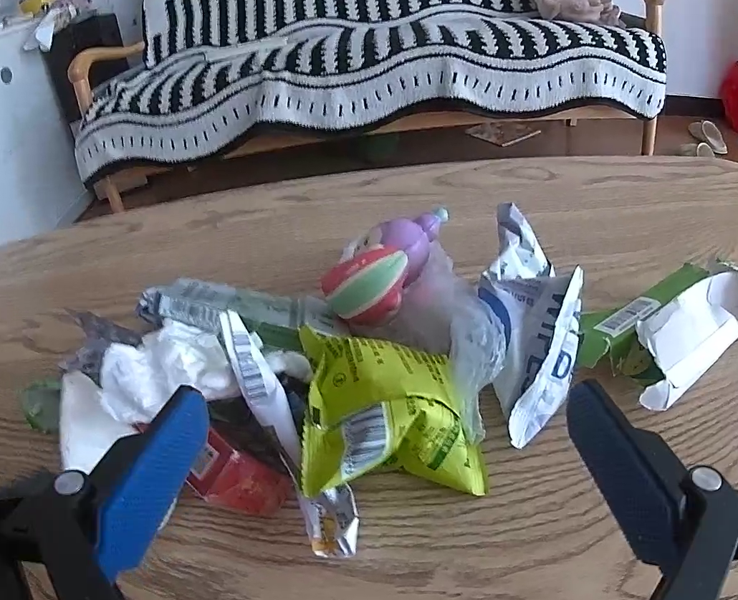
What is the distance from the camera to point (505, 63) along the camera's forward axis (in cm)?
87.4

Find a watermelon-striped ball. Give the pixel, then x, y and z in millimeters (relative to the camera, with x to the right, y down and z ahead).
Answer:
[368,285], at (0, -7, 224)

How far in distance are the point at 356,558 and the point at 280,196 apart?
1.115ft

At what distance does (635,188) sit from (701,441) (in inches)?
10.50

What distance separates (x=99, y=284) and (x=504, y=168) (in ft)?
1.315

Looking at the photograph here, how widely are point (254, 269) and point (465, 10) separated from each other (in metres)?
1.319

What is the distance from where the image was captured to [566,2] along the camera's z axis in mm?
1004

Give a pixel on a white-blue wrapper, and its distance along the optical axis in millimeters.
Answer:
(537, 328), 196 millimeters

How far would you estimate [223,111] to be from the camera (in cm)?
94.8

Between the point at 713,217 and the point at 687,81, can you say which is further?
the point at 687,81

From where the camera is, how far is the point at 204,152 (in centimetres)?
100.7

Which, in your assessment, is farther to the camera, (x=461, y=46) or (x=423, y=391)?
(x=461, y=46)

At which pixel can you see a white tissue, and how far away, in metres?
[157, 371], 0.165 metres

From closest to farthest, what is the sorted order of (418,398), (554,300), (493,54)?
1. (418,398)
2. (554,300)
3. (493,54)

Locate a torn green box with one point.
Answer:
[673, 328]

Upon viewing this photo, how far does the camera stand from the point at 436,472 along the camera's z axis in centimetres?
17.5

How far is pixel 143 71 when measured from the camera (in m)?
1.263

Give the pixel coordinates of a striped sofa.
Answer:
(372,77)

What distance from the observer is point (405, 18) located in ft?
3.954

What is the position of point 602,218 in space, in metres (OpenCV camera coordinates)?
(0.193, -0.065, 0.323)

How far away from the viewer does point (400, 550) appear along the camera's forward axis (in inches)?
6.56

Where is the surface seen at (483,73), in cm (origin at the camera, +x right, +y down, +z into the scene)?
(26.1, -51.6, 88.9)

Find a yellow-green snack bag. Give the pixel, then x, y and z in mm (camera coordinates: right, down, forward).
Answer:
(386, 407), at (6, 41, 164)
